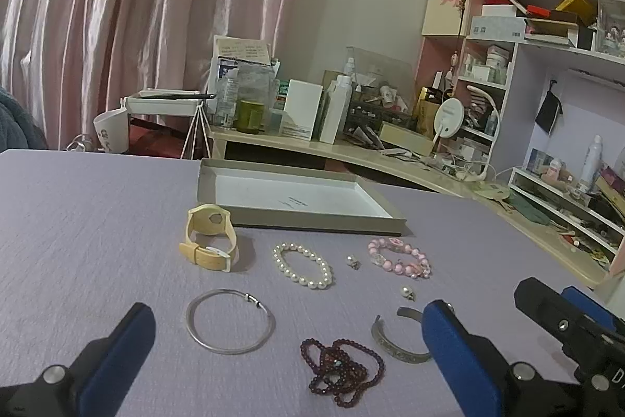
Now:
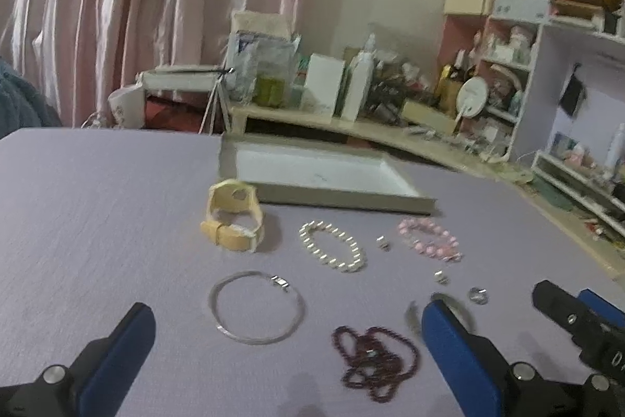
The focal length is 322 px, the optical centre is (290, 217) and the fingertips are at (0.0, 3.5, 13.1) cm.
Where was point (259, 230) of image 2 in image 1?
[234, 251]
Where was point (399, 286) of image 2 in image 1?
[366, 301]
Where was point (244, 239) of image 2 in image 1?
[219, 259]
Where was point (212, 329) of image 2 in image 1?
[190, 341]
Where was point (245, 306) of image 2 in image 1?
[220, 321]
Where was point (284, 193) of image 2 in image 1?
[258, 216]
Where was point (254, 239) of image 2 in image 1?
[228, 260]
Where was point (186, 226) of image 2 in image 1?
[166, 246]
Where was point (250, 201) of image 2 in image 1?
[226, 224]
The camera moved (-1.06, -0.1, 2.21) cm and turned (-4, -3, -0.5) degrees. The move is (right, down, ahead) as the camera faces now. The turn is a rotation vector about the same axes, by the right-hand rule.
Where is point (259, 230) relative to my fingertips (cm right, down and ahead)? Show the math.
Match in image 1: (234, 251)
Lens distortion: small
Without the rotation = (234, 251) rotated by (4, 3, 0.5) degrees = (251, 228)
Disparity in x = 251 − 259 = -8 px, too small to triangulate
Depth by eye ≈ 29.9 cm
Right of the camera = (x − centre x) × depth ÷ focal length = (259 − 290) × 29.9 ÷ 322 = -2.9 cm
Down from the camera = (y − centre y) × depth ÷ focal length = (230 − 217) × 29.9 ÷ 322 = 1.2 cm
From the fingertips = (right, down, depth) − fingertips = (-2.9, 1.2, 29.9) − (0.0, 3.5, 13.1) = (-2.9, -2.3, 16.8) cm
If I closed now, would that point be between the fingertips? no
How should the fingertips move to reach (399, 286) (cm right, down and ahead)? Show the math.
Match in image 1: (366, 301)
Lens distortion: too large to triangulate
Depth by eye ≈ 28.6 cm
Right of the camera ≈ 10.2 cm
Down from the camera ≈ 6.5 cm
From the fingertips = (right, down, depth) − fingertips = (10.2, 6.5, 28.6) − (0.0, 3.5, 13.1) = (10.2, 3.0, 15.5) cm
If I closed now, would that point be between the fingertips? no
